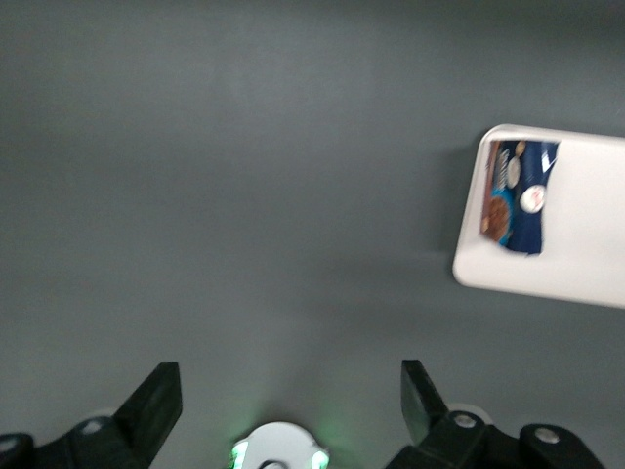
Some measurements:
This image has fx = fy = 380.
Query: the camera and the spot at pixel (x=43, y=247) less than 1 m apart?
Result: yes
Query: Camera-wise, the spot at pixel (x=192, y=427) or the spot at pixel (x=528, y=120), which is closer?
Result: spot at pixel (x=528, y=120)
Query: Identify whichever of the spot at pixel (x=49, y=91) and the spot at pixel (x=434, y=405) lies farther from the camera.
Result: spot at pixel (x=49, y=91)
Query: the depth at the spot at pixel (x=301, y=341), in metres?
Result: 0.65
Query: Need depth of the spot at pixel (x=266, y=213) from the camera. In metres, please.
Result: 0.58
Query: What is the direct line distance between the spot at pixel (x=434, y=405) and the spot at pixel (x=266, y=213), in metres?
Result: 0.49
